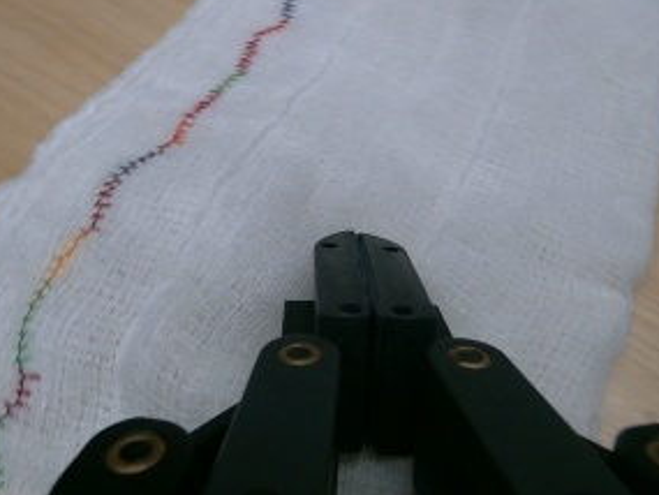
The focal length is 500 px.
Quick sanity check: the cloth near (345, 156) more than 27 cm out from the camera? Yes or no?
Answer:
no
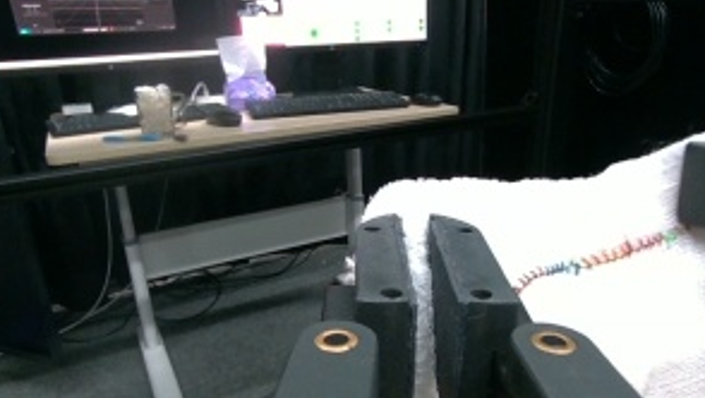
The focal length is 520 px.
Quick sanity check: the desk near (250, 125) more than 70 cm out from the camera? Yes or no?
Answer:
yes
